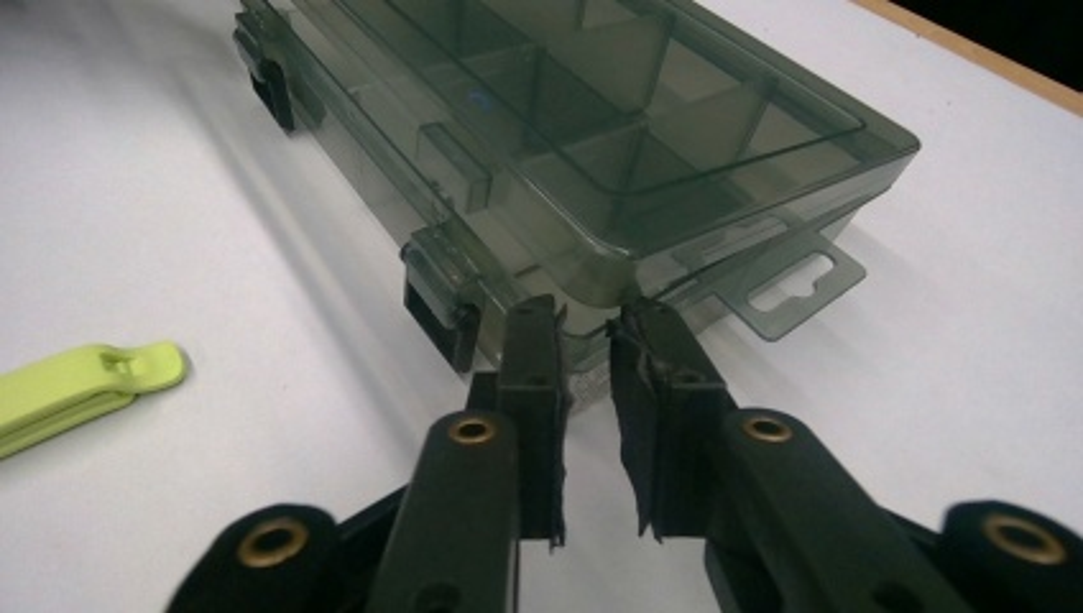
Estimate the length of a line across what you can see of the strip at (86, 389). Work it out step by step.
Physical span ≈ 1.6 cm
Edges: (69, 350), (98, 418)
Apparent span = √((98 − 69)² + (418 − 350)²) = 74 px
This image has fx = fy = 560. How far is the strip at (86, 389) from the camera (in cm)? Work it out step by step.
Depth = focal length × physical span ÷ apparent span = 560 × 1.6 ÷ 74 = 12.1 cm
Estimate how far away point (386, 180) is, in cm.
14.3
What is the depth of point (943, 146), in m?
0.253
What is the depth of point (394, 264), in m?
0.167
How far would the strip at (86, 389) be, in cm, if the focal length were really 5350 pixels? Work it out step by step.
Depth = focal length × physical span ÷ apparent span = 5350 × 1.6 ÷ 74 = 115.7 cm
